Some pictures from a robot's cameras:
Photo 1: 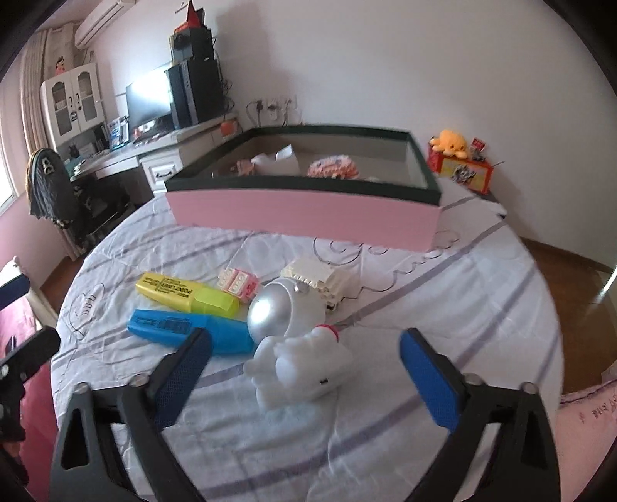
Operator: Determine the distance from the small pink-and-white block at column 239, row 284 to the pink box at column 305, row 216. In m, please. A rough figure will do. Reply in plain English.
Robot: About 0.09 metres.
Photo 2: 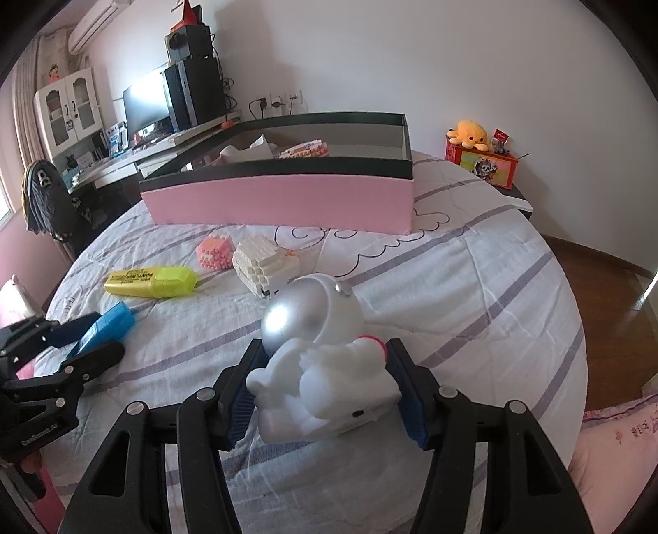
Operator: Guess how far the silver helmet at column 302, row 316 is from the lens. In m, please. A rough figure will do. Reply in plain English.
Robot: About 0.10 metres.
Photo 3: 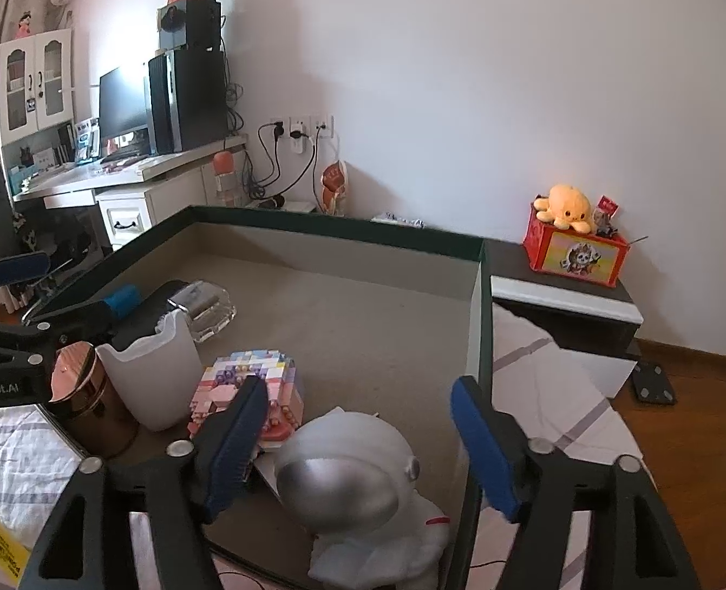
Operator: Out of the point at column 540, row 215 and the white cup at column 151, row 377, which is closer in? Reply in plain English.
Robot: The closer one is the white cup at column 151, row 377.
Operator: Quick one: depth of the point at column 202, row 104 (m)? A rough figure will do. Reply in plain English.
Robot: It's roughly 0.93 metres from the lens.
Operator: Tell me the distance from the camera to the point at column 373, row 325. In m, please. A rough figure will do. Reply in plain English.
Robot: It's 0.24 metres away.
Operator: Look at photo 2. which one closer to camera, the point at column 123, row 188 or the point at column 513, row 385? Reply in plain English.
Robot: The point at column 513, row 385 is nearer the lens.
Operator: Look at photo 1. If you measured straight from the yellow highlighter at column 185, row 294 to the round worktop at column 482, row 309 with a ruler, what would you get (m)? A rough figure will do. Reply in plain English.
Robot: Straight line: 0.22 metres.
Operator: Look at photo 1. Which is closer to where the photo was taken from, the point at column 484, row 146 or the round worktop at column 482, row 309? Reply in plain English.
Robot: The round worktop at column 482, row 309 is closer to the camera.
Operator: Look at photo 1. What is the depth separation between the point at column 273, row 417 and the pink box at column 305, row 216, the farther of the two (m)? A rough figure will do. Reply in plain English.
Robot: The pink box at column 305, row 216 is farther by 0.10 metres.
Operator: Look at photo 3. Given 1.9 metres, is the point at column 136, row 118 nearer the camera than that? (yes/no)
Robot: Yes
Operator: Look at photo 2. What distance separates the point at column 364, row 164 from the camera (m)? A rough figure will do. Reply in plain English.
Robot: Close to 0.16 metres.
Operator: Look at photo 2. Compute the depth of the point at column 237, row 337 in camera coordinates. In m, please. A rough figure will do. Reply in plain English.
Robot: Estimated at 0.13 metres.
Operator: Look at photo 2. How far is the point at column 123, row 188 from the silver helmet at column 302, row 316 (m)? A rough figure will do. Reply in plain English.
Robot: About 2.60 metres.
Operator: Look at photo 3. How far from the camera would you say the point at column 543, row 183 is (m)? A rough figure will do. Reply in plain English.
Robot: It's about 0.98 metres away.
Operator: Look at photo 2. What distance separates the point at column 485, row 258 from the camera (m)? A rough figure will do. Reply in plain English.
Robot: I'd estimate 0.15 metres.
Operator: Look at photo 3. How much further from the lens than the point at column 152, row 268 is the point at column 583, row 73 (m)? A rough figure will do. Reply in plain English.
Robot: I'd say 0.47 metres.
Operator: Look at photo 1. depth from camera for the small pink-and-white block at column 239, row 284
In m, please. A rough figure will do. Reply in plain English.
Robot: I'd estimate 0.15 metres.
